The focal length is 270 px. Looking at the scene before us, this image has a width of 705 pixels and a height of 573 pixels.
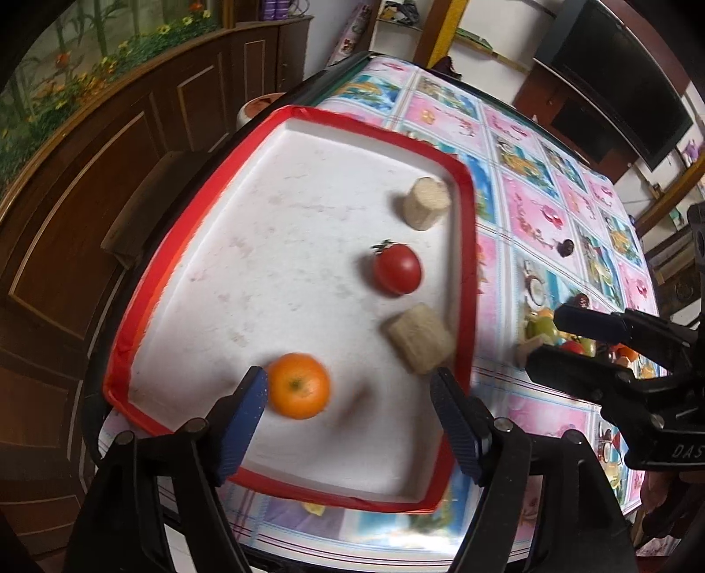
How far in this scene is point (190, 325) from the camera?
15.0 cm

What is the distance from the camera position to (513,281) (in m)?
0.217

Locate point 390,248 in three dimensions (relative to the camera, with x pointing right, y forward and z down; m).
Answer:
(0.026, 0.169, -0.032)

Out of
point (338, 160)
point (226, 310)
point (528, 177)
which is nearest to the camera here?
point (226, 310)

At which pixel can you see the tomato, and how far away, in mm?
[397, 268], 165 mm

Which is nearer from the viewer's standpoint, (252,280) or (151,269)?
(151,269)

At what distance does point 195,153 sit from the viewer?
0.581 metres

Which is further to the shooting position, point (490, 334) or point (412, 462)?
point (490, 334)

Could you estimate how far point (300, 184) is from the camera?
212 millimetres

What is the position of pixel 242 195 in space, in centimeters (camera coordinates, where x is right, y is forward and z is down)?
(-8.7, 19.7, -8.3)

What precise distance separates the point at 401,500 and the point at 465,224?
0.211 m

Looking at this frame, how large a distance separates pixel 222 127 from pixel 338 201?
1.242 metres

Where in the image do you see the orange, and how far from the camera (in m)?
[298, 385], 0.120 m

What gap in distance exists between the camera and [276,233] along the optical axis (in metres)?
0.188

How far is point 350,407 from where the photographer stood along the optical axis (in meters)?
0.149

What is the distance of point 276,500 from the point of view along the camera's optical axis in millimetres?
115

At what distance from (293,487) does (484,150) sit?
1.418 feet

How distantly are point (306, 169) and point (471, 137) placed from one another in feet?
0.899

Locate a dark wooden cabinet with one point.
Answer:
(110, 146)

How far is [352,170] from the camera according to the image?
0.754ft

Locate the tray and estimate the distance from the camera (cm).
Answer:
(185, 247), 15.9 cm
